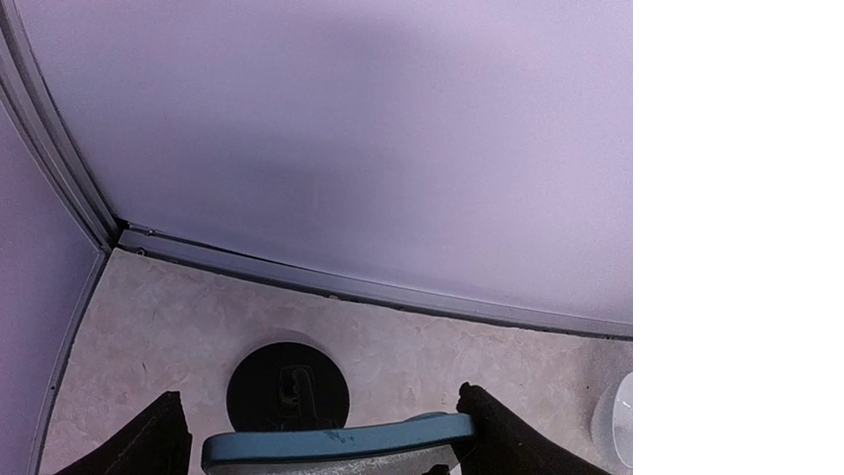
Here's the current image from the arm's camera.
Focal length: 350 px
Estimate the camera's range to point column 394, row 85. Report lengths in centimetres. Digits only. 18.8
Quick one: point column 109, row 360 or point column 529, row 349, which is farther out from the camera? point column 529, row 349
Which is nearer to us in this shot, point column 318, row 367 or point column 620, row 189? point column 620, row 189
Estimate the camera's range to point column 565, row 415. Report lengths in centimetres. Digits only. 30.6
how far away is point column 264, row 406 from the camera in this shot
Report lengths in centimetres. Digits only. 28.4
